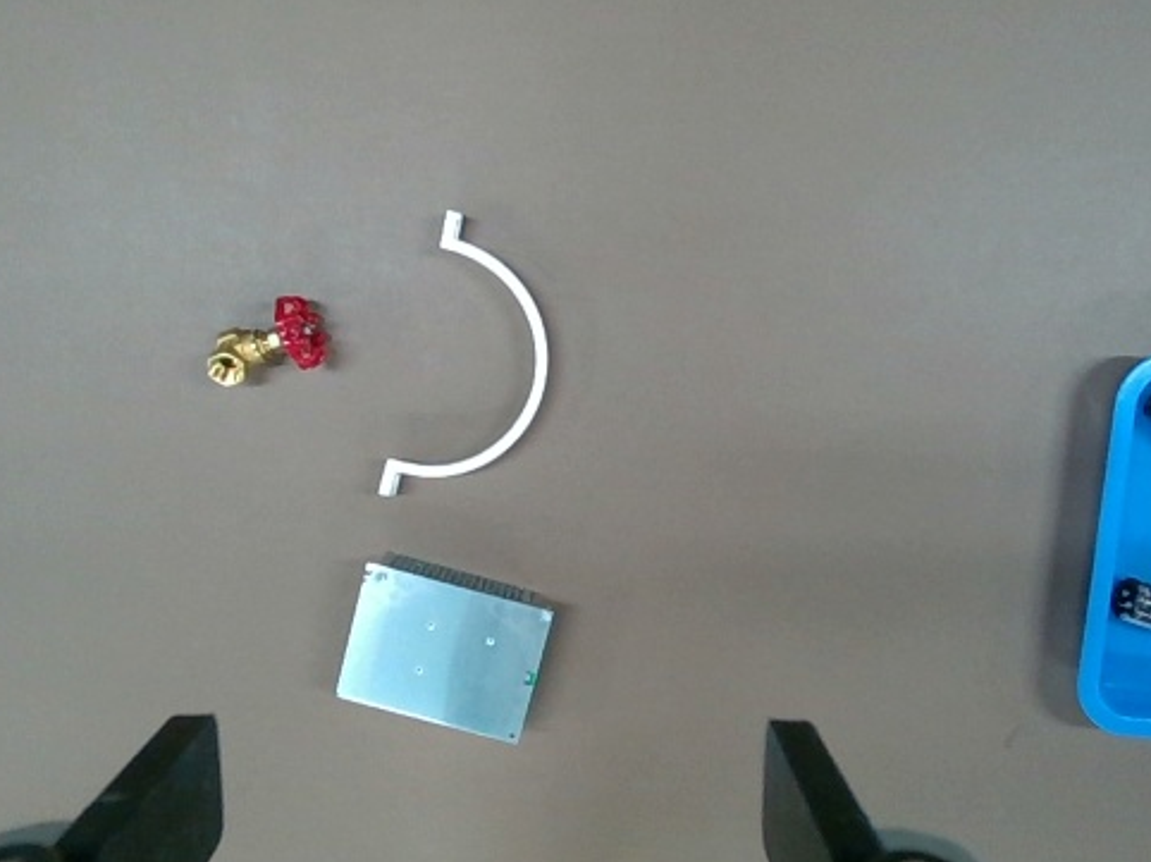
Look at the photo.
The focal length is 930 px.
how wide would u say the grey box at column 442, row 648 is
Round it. 13 centimeters
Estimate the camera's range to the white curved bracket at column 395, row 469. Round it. 63 centimeters
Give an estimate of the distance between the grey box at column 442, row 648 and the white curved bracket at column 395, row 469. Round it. 13 centimeters
